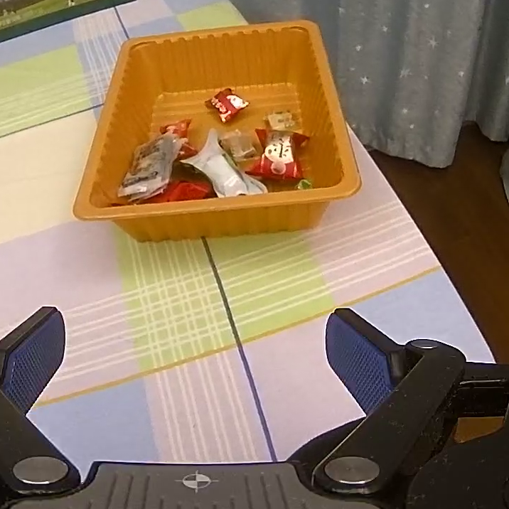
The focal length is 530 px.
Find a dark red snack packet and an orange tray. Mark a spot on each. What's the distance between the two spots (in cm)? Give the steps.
Dark red snack packet: at (277, 161), depth ≈ 45.8 cm
Orange tray: at (163, 81), depth ≈ 59.1 cm
Gap in the image plane ≈ 14.5 cm
Depth gap = 59.1 - 45.8 = 13.3 cm
Straight-line distance = √(gap in the image plane² + depth gap²) = √(14.5² + 13.3²) = 19.7 cm
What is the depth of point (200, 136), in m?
0.54
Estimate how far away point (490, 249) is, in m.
1.27
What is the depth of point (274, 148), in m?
0.46
